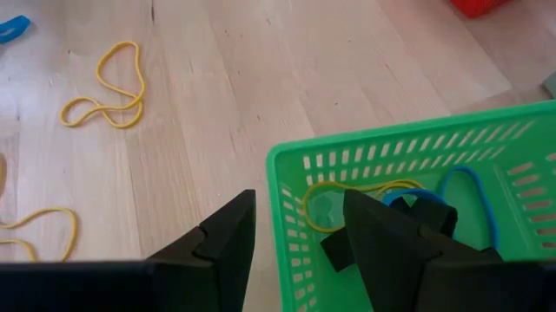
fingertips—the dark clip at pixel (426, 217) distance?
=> 8.4 centimeters.
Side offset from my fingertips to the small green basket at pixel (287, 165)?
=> Left by 0.5 centimeters.
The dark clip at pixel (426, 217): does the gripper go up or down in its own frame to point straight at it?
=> Down.
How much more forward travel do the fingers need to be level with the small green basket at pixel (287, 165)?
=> 4.4 centimeters.
